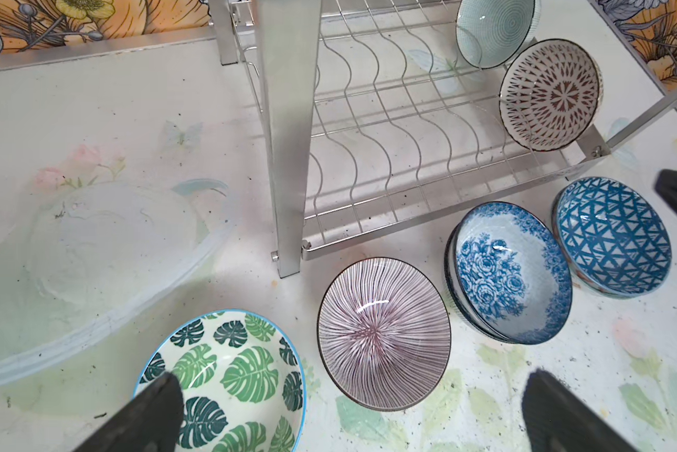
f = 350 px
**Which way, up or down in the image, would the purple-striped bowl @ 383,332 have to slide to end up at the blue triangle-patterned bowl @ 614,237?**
up

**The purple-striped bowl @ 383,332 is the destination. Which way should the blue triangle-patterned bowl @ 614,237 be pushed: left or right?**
left

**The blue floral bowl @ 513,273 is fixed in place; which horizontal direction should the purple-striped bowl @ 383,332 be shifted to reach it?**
right

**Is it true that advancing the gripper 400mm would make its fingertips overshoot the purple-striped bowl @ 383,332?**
yes

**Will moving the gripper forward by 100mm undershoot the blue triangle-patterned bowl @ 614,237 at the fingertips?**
yes

